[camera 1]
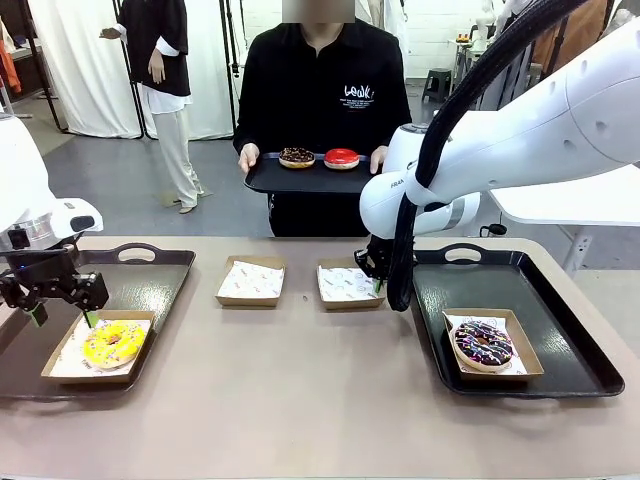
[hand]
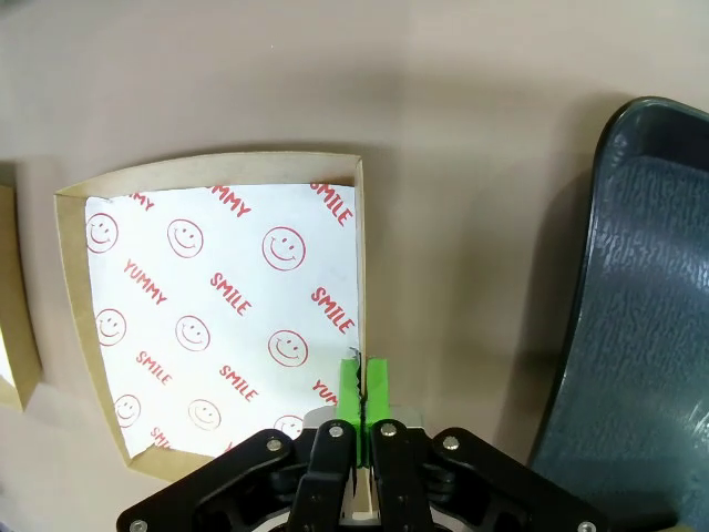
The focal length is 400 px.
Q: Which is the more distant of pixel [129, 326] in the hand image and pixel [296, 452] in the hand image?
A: pixel [129, 326] in the hand image
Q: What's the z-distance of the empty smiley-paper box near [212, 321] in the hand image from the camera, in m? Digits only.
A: 0.164
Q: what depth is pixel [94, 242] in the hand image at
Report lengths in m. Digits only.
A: 0.162
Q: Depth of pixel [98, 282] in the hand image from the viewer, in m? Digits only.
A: 0.166
